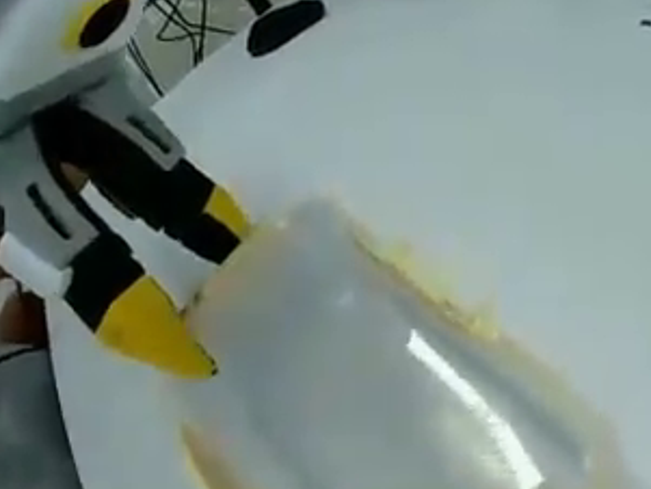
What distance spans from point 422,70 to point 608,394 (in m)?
0.287

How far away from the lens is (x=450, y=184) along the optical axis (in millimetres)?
268

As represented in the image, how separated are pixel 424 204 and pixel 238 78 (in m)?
0.338

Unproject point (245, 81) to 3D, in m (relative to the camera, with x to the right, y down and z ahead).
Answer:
(-0.099, -0.187, 0.495)

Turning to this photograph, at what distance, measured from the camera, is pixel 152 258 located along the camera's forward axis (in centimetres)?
38.7

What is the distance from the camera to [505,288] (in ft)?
0.704

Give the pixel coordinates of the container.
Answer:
(390,429)

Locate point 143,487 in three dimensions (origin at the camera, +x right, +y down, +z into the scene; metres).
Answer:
(-0.136, 0.153, 0.265)

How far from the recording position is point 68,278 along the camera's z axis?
0.142 meters

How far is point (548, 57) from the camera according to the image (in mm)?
301

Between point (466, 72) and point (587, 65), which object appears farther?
point (466, 72)

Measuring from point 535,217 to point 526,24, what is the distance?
21.7cm

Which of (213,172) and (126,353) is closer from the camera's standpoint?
(126,353)

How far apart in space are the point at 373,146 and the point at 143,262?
0.735ft

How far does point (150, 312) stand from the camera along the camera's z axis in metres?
0.155

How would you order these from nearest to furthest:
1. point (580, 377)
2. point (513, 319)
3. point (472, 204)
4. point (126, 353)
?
point (126, 353) → point (580, 377) → point (513, 319) → point (472, 204)

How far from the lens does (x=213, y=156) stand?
0.426 metres

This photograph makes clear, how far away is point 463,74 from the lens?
327 millimetres
